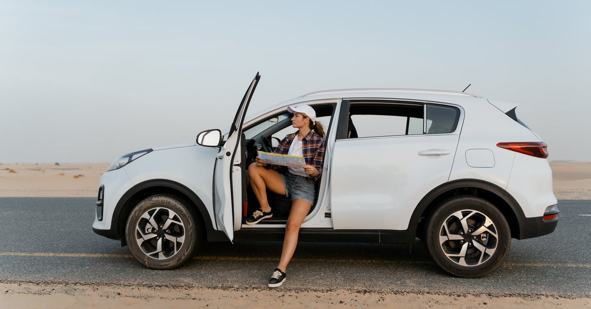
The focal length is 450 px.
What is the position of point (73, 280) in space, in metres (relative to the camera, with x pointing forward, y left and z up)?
(4.33, 2.11, -1.20)

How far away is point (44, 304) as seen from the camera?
12.0 feet

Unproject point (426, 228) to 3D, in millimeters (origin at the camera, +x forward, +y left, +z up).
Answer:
(4371, -1257, -715)

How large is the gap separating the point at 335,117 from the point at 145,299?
7.89 feet

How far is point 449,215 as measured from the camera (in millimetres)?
4336

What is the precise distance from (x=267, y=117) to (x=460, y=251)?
2299 mm

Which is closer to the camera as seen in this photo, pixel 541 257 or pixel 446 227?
pixel 446 227

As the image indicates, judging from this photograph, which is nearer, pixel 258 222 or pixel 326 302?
pixel 326 302

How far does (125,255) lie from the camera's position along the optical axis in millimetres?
5395

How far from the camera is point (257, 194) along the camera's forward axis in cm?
449

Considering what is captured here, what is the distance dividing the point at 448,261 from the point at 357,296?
112 cm

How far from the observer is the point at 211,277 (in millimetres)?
4418

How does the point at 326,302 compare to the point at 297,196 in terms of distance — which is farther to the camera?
the point at 297,196

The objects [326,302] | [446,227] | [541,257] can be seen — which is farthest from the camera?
[541,257]

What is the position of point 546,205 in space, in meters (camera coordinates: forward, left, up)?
(4.31, -2.38, -0.49)

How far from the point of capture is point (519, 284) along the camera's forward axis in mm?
4215

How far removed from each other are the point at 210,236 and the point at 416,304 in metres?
2.10

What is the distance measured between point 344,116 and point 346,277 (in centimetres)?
158

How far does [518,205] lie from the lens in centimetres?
429

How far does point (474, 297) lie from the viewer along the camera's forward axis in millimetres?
3807

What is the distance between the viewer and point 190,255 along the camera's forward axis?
4.61 metres

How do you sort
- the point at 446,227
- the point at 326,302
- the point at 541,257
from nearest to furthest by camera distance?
the point at 326,302 → the point at 446,227 → the point at 541,257

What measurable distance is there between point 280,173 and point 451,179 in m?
1.67
